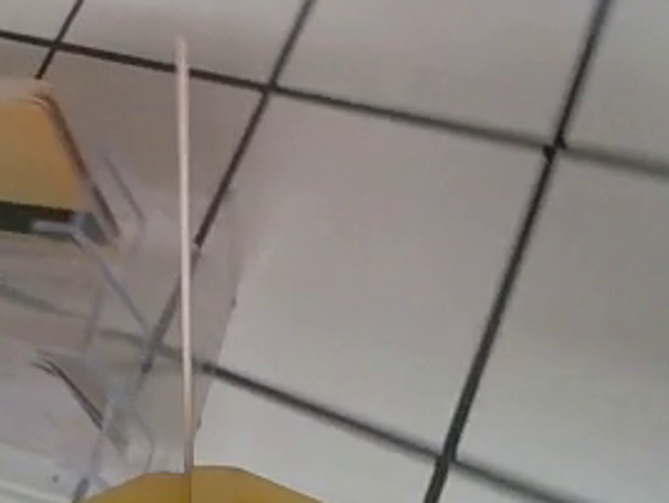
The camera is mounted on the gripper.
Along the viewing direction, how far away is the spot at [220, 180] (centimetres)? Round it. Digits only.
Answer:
34
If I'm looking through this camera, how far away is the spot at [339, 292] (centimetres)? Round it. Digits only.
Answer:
31
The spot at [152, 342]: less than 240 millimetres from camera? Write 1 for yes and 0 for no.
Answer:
0
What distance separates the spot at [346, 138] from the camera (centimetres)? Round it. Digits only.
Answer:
33
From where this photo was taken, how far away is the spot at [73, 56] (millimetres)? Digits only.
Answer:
377
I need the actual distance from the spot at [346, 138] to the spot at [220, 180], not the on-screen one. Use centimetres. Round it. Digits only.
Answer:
5
